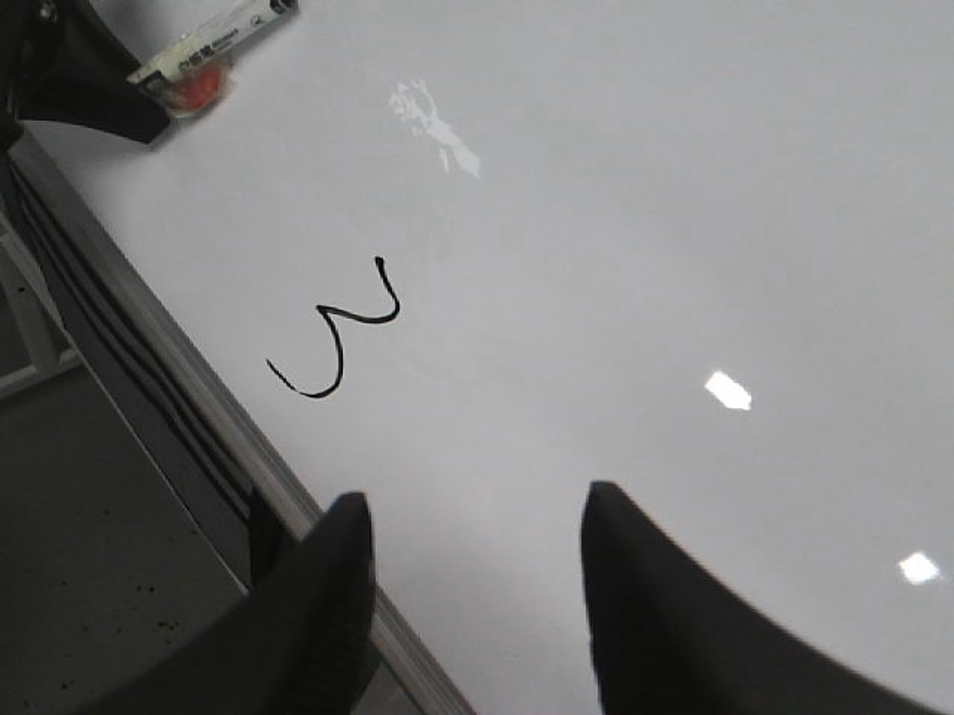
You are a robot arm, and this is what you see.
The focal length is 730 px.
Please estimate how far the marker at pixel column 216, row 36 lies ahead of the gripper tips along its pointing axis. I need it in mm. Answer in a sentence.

The forward offset of the marker at pixel column 216, row 36 from the gripper's fingertips along the gripper's pointing direction is 301mm.

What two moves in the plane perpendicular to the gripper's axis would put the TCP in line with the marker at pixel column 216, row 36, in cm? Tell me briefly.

Shift 12.9cm to the left and 8.5cm up.

